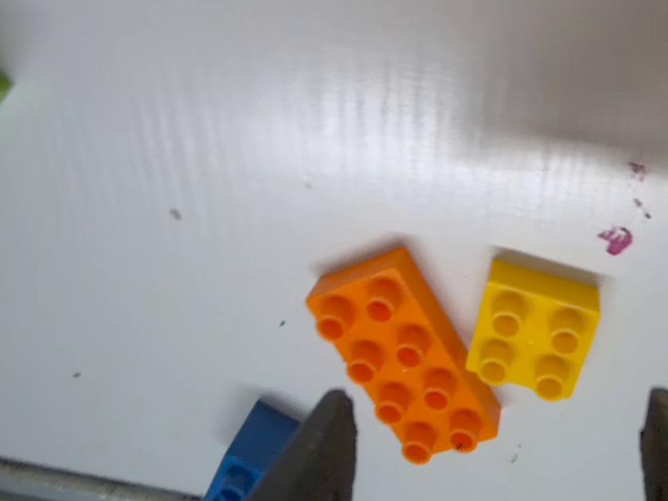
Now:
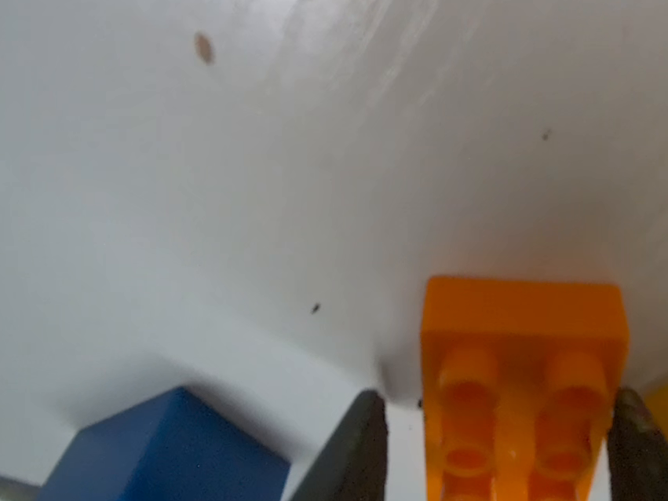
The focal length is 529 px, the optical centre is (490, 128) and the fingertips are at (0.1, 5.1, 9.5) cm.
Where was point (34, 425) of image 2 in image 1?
[206, 449]
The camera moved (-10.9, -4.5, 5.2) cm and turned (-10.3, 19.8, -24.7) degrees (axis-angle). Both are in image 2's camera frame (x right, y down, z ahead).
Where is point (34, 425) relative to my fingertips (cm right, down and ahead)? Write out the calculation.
Same point in image 1: (206, 449)
Lens distortion: small
With the camera's turn undone = (206, 449) rotated by (10.3, -19.8, 24.7) degrees = (-187, 193)
Disparity in y = 193 − 425 = -232 px
Pixels from centre = 193 − 128 = 65 px
Depth = (focal length × move down − pixels from centre × move ahead) ÷ disparity = (529 × (-4.5) − 65 × 5.2) ÷ (-232) = (-2380.5 − 338) ÷ (-232) = -2718.5 ÷ (-232) = 11.7 cm
Right of the camera ≈ -10.1 cm
Down from the camera ≈ 6.1 cm
From the fingertips = (right, down, depth) − fingertips = (-10.1, 6.1, 11.7) − (0.1, 5.1, 9.5) = (-10.2, 1.0, 2.2) cm
Between the fingers? no
